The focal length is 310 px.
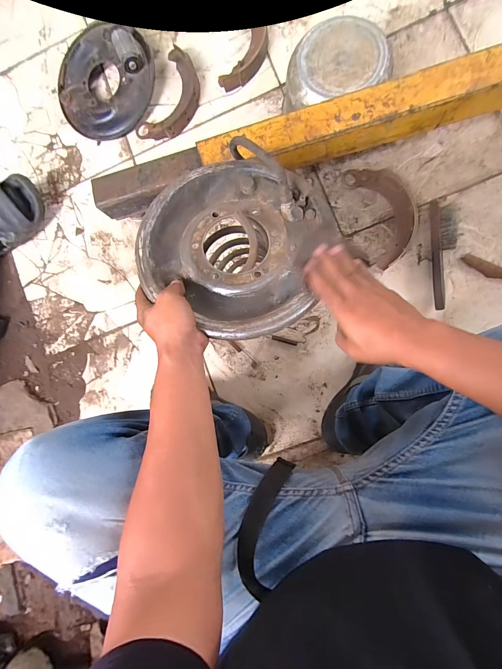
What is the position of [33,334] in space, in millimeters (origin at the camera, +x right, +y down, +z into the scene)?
(-571, 1, 802)

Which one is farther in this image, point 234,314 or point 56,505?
point 234,314

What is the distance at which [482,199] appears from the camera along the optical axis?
652mm

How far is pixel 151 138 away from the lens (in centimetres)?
75.6

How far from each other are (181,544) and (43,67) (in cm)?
115.8

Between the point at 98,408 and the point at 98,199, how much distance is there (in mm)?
484

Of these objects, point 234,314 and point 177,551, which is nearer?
point 177,551

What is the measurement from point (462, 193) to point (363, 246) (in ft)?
0.753

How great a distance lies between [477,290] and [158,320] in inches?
25.81

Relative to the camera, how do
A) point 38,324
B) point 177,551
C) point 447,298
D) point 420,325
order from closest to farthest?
point 177,551 → point 420,325 → point 447,298 → point 38,324

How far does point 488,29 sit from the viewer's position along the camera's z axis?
656mm

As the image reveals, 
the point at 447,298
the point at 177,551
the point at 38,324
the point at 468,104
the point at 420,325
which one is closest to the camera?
the point at 177,551

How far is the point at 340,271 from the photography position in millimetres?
381

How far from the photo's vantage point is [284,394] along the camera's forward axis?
2.275ft

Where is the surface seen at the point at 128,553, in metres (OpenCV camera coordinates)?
(-0.101, 0.181, 0.252)

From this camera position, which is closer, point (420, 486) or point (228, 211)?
point (420, 486)

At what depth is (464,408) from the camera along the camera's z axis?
32.5 cm

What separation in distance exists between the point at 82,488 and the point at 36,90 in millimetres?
1034

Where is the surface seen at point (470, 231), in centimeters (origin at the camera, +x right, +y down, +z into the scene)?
(47.0, -21.9, 65.5)

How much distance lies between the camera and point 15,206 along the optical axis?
28.77 inches

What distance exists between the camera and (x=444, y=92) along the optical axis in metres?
0.510

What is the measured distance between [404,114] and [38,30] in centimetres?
96.7

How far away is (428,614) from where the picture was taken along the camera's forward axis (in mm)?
202
